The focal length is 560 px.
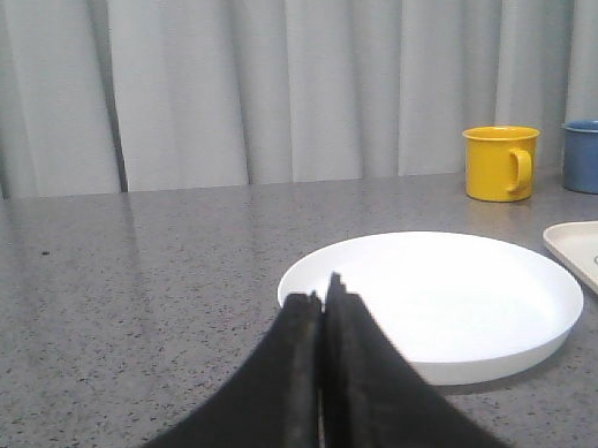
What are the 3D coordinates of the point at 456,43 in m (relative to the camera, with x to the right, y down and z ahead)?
(0.186, -0.213, 0.654)

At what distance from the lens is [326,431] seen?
9.4cm

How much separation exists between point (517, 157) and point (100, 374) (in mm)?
412

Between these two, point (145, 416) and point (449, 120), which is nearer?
point (145, 416)

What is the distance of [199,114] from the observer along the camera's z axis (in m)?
0.687

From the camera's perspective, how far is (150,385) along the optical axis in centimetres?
30.8

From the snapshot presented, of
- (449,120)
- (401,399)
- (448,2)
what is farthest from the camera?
(449,120)

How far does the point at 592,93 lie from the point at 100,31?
597 mm

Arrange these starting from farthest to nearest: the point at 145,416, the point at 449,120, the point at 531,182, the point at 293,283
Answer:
the point at 449,120
the point at 531,182
the point at 293,283
the point at 145,416

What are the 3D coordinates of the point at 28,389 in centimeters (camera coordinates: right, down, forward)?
(-14.4, 8.8, 31.5)

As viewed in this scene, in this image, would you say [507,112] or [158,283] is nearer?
[158,283]

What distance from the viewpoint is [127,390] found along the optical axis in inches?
12.03

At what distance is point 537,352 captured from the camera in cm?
28.0

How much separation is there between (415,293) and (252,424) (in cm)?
33.3

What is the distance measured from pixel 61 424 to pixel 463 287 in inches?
10.17

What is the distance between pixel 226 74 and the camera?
67.3 cm

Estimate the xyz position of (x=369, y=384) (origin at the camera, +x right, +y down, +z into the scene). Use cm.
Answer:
(1.0, 2.2, 7.7)

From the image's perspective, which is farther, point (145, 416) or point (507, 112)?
point (507, 112)

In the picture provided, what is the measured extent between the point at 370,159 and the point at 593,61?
29.0 cm

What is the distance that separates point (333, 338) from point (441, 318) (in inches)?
10.55

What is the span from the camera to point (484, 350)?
0.312 meters

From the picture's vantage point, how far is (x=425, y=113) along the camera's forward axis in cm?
68.0

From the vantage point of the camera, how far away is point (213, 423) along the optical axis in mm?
67
